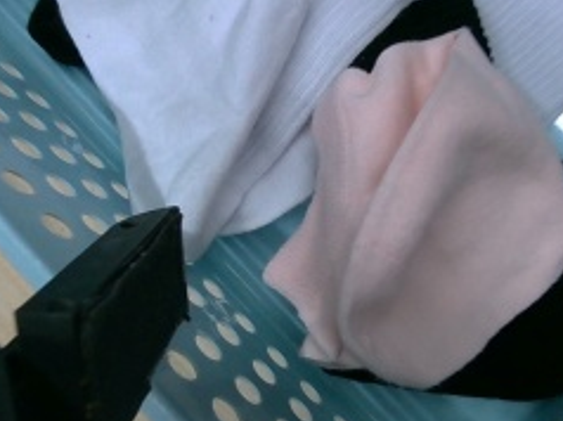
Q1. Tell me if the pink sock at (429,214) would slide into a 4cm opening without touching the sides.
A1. no

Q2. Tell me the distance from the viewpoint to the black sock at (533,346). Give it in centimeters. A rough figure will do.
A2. 16cm

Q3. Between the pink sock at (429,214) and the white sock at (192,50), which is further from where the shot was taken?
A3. the white sock

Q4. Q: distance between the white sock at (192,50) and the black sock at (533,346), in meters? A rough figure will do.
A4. 0.14m

